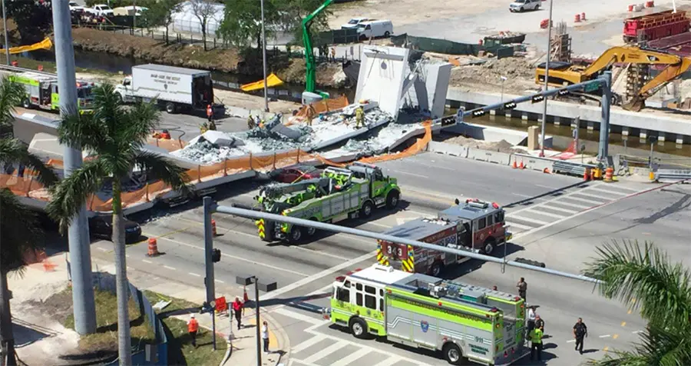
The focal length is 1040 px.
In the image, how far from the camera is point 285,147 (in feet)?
194

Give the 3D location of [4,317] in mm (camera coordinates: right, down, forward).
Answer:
(-10533, 4144, 32188)

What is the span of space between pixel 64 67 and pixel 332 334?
12540 millimetres

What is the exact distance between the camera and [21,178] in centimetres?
4572

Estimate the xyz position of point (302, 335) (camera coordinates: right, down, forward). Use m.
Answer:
(-1.46, 5.21, 35.56)

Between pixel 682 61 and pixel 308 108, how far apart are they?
80.7ft

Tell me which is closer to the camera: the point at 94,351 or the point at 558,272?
the point at 558,272

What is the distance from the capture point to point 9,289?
39.9m

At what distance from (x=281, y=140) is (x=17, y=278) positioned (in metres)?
22.6

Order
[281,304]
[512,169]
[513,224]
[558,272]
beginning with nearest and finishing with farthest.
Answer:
[558,272] → [281,304] → [513,224] → [512,169]

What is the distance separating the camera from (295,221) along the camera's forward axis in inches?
1112

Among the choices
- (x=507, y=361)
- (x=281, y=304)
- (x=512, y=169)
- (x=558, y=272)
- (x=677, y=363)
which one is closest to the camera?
(x=677, y=363)

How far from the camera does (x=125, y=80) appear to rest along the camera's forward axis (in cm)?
7625

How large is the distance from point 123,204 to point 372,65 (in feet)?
77.2

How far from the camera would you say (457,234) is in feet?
136

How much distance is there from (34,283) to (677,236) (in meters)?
27.0

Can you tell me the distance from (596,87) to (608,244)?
14.8 m

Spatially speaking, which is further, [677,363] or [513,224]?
[513,224]

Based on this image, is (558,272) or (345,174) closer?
(558,272)

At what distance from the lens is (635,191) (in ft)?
173

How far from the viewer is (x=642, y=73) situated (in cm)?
7100

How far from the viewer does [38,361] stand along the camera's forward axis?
33469 mm

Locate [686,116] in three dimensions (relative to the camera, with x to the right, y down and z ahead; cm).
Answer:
(2284, -444, 6962)
